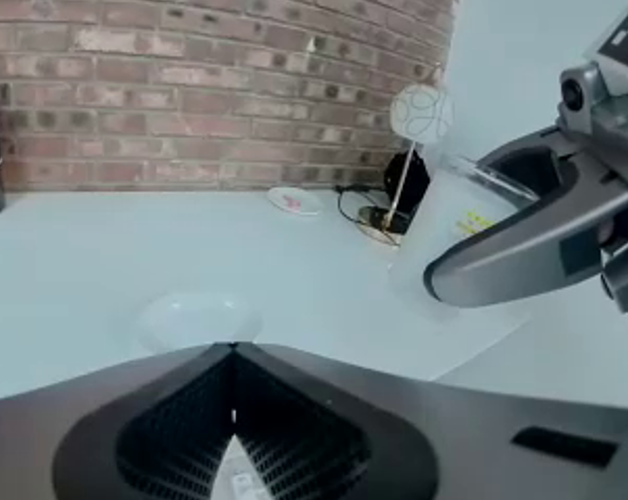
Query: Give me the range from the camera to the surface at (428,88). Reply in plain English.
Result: The camera sees the surface at (428,88) at a depth of 56.0 centimetres.
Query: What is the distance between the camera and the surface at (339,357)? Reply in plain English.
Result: The depth of the surface at (339,357) is 42.9 centimetres.
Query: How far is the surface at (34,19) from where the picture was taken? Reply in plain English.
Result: The scene depth at the surface at (34,19) is 32.9 centimetres.
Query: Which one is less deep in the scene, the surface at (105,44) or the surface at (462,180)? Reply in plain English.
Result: Between the surface at (462,180) and the surface at (105,44), the nearer to the camera turns out to be the surface at (462,180).
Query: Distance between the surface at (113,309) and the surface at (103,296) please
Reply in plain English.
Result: The vector from the surface at (113,309) to the surface at (103,296) has a length of 3.0 centimetres.
